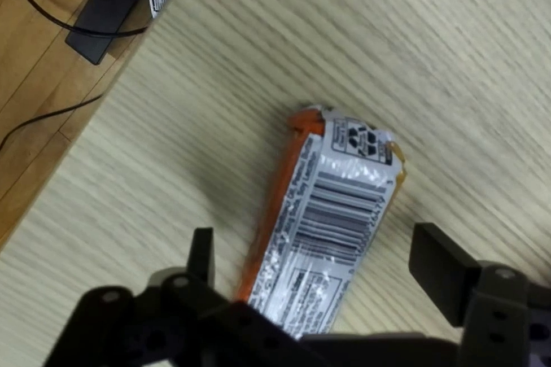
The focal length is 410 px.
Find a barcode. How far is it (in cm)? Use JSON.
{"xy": [347, 202], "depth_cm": 14.2}
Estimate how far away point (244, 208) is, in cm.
17.4
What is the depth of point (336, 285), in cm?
15.4
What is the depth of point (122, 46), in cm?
84.8
